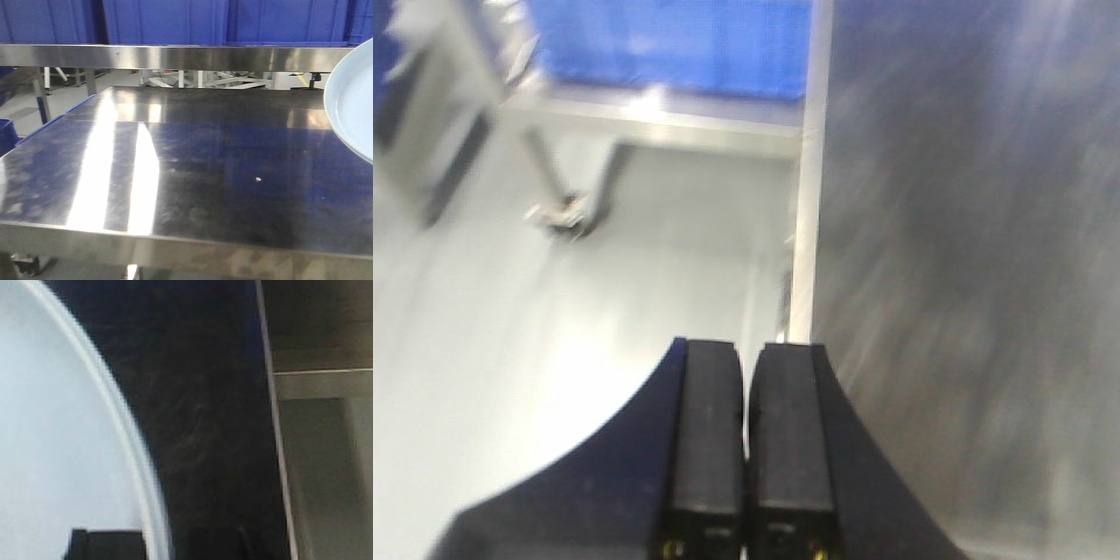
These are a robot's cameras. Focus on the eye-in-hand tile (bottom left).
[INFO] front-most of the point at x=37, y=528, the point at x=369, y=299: the point at x=37, y=528
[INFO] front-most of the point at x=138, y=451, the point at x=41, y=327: the point at x=138, y=451
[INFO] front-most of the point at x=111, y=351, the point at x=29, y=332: the point at x=29, y=332
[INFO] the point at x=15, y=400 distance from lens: 0.152 m
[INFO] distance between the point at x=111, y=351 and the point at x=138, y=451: 0.234 m
